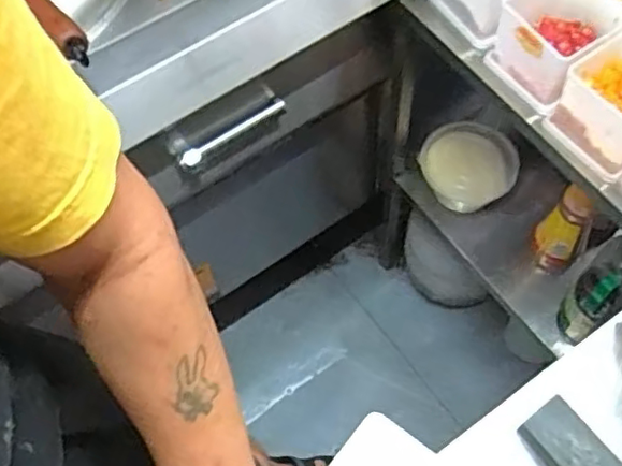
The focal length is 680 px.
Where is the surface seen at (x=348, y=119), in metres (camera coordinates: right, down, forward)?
(0.070, -0.201, 1.252)

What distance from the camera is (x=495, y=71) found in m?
0.867

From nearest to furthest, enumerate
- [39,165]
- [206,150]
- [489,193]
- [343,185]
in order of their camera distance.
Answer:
[39,165]
[206,150]
[489,193]
[343,185]

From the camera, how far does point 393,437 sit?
1.892ft

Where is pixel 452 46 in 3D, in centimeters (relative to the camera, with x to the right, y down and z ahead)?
(18.9, -24.5, 92.1)

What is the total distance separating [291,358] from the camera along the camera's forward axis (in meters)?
1.615

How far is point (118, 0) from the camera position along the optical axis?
0.962m

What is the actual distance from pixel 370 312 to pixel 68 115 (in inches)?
50.94

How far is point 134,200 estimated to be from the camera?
0.408 meters

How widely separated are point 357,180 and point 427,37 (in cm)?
47.9

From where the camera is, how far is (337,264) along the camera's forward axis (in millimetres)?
1619

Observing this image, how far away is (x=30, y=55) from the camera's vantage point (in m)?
0.318

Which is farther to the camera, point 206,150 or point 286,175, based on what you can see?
point 286,175

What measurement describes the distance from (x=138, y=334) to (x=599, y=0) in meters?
0.673

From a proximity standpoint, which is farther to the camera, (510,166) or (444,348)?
(444,348)

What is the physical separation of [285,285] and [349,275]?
0.161 metres

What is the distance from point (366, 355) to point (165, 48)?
92.4 centimetres

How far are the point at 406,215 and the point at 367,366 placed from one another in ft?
1.353

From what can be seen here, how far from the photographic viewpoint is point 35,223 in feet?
1.154

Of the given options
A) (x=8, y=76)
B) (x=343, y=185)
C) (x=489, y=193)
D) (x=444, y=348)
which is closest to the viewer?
(x=8, y=76)

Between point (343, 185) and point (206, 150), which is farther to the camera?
point (343, 185)

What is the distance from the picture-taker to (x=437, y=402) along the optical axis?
4.997 ft

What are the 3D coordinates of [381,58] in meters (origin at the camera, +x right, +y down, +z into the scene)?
(0.102, -0.246, 0.992)
